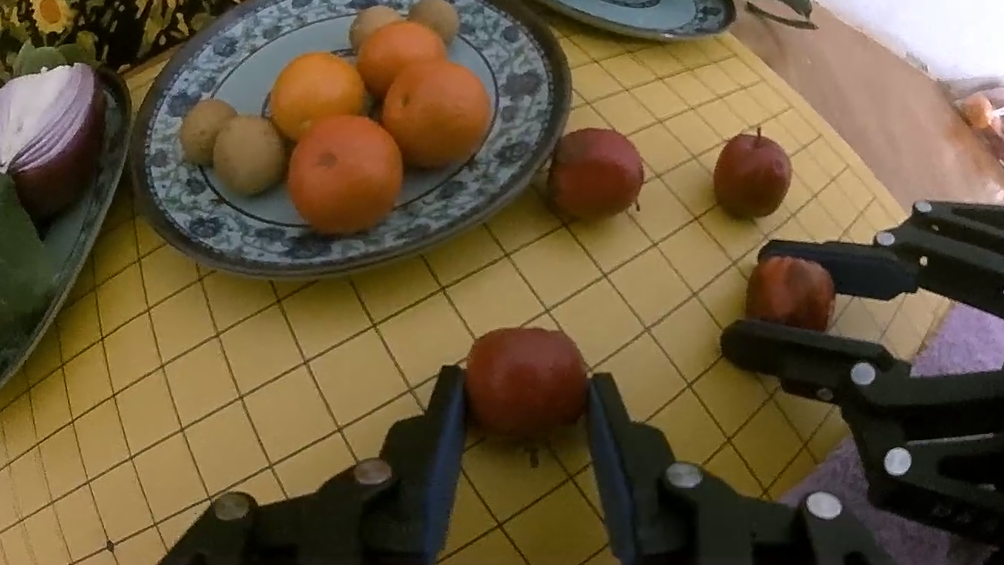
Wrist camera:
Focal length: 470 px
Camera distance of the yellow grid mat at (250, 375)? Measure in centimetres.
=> Maybe 12.0 cm.
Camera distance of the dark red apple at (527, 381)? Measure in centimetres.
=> Maybe 10.4 cm.
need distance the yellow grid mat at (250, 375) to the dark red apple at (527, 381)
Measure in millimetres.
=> Close to 83 mm.
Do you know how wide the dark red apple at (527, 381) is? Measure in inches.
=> About 1.1 in, judging by the image.
